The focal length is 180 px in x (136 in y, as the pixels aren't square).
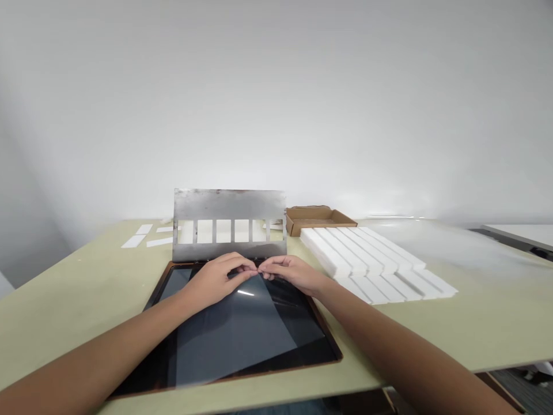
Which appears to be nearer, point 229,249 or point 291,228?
point 229,249

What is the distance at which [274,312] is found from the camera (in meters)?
0.329

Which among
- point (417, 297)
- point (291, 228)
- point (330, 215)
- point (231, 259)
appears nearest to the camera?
point (231, 259)

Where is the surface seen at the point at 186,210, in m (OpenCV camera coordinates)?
(-0.225, 0.009, 0.439)

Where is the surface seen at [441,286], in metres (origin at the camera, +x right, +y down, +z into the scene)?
(0.370, 0.239, 0.441)

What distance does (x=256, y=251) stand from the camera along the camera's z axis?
475 mm

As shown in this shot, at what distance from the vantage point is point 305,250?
1.831ft

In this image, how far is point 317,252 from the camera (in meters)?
0.522

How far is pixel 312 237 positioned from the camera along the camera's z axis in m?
0.574

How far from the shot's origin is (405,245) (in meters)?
0.712

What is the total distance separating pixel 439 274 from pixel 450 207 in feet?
2.495

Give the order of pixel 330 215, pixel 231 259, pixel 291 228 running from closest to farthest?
1. pixel 231 259
2. pixel 291 228
3. pixel 330 215

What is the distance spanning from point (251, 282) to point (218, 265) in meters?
0.102

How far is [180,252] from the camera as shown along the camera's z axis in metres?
0.429

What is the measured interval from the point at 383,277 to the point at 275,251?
0.872ft

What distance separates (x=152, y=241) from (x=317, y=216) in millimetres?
623

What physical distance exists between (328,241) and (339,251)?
5.8 cm

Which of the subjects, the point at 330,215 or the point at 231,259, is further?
the point at 330,215

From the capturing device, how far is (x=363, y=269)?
0.456 m

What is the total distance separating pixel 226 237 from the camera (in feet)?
1.508

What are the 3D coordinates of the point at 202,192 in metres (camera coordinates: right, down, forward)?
(-0.190, -0.052, 0.451)

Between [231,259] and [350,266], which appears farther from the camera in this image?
[350,266]

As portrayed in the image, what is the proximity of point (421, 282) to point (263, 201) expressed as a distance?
1.471 feet
